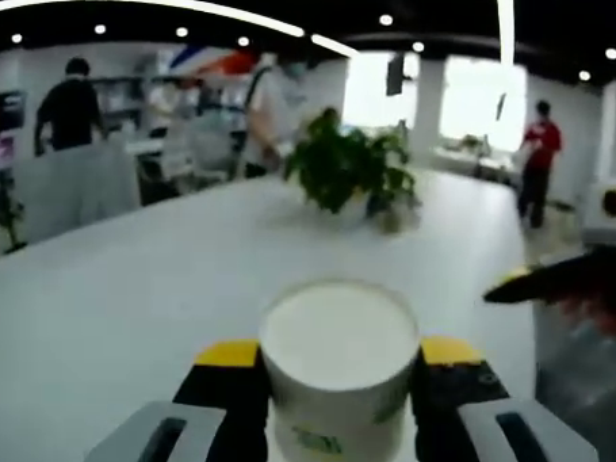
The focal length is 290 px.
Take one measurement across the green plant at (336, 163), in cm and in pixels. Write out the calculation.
Real size ~ 38.9 cm
Edge pixels: (292, 153), (415, 183)
Apparent size = sqrt((415 - 292)**2 + (183 - 153)**2) = 127 px
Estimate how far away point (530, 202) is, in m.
3.065
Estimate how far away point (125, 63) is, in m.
3.199
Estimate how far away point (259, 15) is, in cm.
322.6
